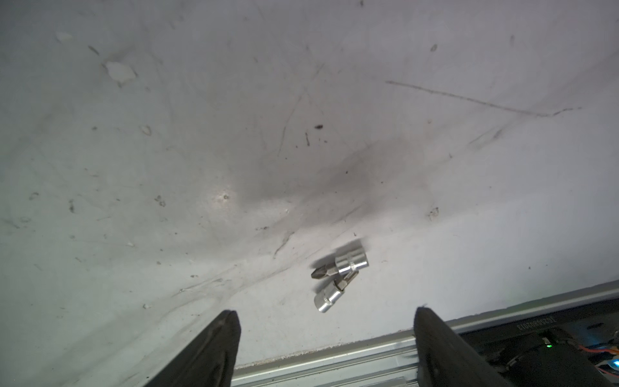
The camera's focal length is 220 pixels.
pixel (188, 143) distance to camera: 86 mm
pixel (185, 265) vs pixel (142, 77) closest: Pixel (142, 77)
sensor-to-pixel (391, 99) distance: 87 mm
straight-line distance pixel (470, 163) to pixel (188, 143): 127 mm
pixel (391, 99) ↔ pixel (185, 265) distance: 124 mm
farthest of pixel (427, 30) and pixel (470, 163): Pixel (470, 163)
